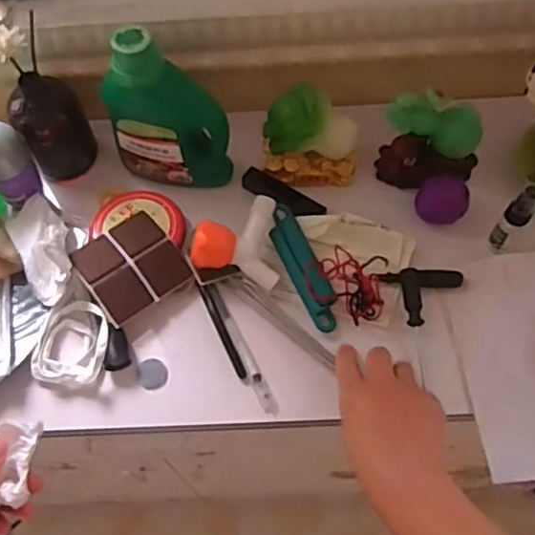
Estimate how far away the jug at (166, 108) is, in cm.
55.1
